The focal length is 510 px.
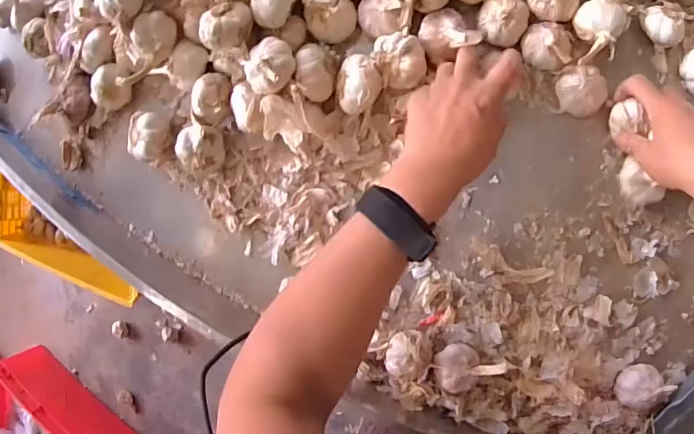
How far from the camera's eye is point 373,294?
1.190ft

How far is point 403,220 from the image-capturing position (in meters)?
0.375

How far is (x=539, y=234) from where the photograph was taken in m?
0.487

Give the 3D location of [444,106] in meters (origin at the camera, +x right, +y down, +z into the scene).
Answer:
(0.077, -0.089, 0.397)

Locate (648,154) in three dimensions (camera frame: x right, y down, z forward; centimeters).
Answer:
(25.1, -5.0, 37.0)

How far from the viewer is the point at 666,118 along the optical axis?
35.6 centimetres

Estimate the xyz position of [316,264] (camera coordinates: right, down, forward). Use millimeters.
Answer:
(-23, 34, 366)

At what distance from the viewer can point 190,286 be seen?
1.863 feet

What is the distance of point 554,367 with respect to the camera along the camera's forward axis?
0.495 m

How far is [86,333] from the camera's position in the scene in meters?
1.720

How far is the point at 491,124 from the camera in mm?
399

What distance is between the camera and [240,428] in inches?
11.95
